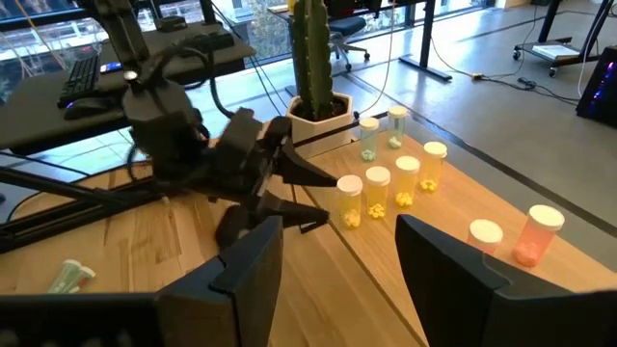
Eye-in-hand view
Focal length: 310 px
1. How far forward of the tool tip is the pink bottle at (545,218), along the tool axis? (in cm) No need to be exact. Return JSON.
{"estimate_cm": 15}
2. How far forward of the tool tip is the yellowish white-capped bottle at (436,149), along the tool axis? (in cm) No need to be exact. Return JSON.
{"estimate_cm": 26}
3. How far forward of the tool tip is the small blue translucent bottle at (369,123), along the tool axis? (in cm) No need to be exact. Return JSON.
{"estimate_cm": 34}
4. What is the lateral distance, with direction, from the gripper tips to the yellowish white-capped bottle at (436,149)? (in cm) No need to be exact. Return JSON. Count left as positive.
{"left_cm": -13}
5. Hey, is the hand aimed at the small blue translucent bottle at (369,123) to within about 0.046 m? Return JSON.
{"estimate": false}
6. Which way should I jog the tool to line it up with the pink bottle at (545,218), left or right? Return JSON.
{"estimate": "right"}
